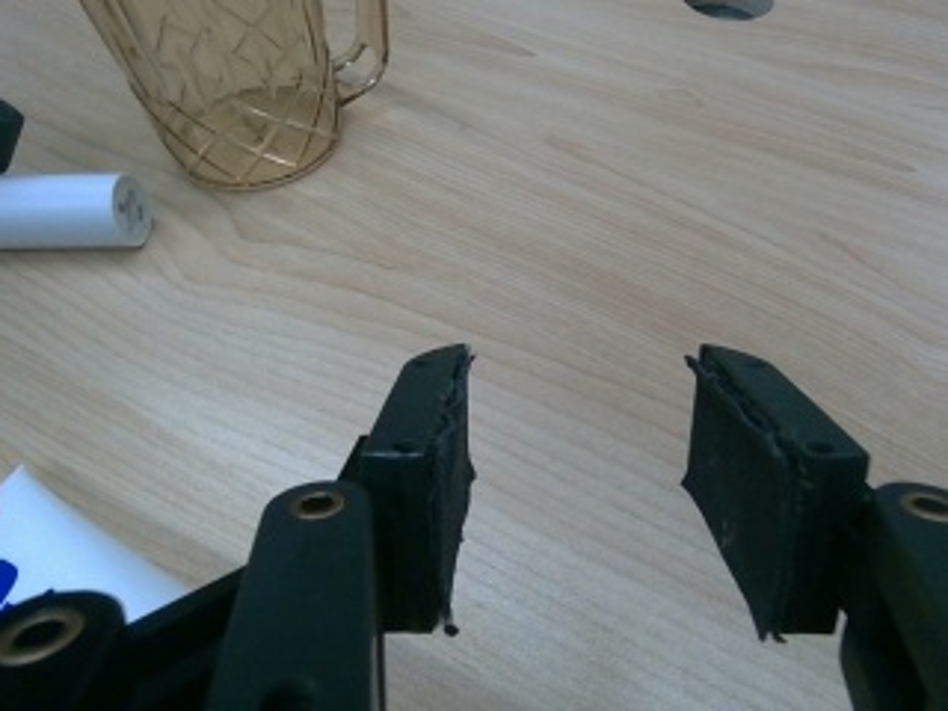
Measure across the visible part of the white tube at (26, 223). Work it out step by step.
True size ≈ 2.3 cm
Edge pixels: (26, 179), (26, 247)
Size in the image = 247 - 179 = 68 px
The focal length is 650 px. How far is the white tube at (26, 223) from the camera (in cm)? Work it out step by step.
Depth = focal length · true size / size in the image = 650 · 2.3 / 68 = 22.0 cm
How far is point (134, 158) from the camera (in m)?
0.26
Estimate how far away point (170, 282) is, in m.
0.23
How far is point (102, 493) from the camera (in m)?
0.18
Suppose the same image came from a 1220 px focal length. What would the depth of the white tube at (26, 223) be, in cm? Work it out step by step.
Depth = focal length · true size / size in the image = 1220 · 2.3 / 68 = 41.3 cm
